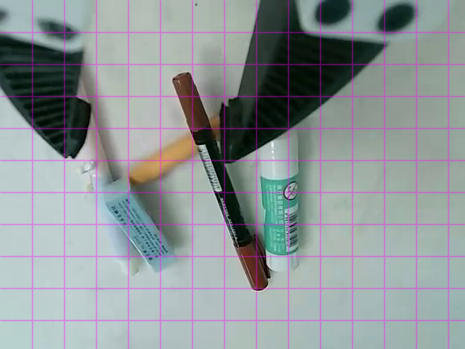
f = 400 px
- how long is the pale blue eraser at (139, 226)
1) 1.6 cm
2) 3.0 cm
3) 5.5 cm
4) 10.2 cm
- 3) 5.5 cm
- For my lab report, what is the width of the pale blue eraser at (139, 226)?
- 1.5 cm
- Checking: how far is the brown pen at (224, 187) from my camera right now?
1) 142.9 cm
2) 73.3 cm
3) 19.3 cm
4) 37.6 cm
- 3) 19.3 cm
